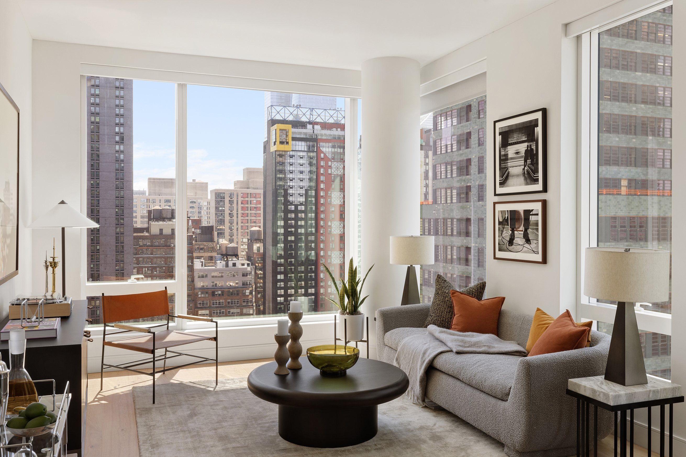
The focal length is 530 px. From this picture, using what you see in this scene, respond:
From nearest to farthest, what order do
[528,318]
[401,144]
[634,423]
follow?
[634,423] → [528,318] → [401,144]

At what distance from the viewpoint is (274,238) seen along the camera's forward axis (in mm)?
5535

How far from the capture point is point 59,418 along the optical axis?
4.56ft

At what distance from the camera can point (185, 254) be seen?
5164 millimetres

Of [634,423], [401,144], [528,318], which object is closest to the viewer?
[634,423]

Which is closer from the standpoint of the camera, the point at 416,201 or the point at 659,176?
the point at 659,176

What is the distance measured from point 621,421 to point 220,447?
2.15 m

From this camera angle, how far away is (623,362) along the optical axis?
2.65 m

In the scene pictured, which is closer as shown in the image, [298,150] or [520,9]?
[520,9]

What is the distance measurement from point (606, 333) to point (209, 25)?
383 centimetres

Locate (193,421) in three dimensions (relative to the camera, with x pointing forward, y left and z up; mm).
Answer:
(3479, 986, -1273)

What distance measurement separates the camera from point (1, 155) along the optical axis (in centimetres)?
311

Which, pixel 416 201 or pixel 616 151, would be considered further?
pixel 416 201

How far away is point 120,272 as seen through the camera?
4973 mm

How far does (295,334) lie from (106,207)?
8.67ft

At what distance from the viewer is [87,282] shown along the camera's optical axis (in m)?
4.88

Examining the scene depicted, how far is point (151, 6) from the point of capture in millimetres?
3951

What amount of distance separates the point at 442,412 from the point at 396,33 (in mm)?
3092

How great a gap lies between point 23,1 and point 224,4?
144 centimetres

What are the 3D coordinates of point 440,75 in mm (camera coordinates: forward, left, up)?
(5152, -955, 1502)

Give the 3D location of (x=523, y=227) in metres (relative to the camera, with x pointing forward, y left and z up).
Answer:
(4.04, -1.38, 0.01)

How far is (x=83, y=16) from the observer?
162 inches

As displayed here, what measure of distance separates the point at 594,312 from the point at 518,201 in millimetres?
986
